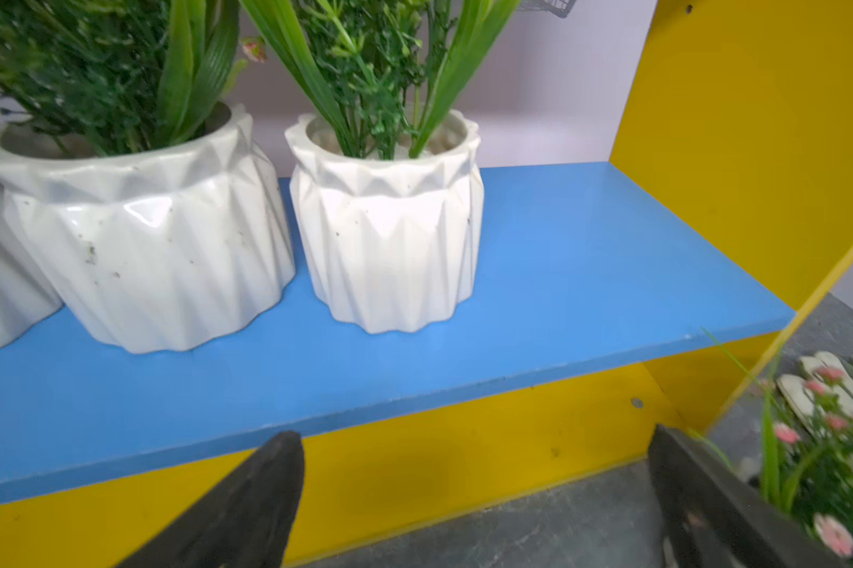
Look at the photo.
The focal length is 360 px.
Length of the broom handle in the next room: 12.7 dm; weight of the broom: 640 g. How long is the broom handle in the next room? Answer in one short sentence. The broom handle is 12.7 dm long.
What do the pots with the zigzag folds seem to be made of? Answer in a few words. Glazed white ceramic
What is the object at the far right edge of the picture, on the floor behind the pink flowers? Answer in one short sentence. It looks like a pair of pale shoes or slippers.
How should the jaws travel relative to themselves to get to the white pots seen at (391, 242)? left by 3.2 centimeters, up by 2.3 centimeters, forward by 7.0 centimeters
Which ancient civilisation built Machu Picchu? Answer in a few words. The Inca
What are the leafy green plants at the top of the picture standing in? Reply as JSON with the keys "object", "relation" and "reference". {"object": "green plants", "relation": "in", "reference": "white pots"}
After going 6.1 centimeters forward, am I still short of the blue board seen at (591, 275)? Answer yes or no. yes
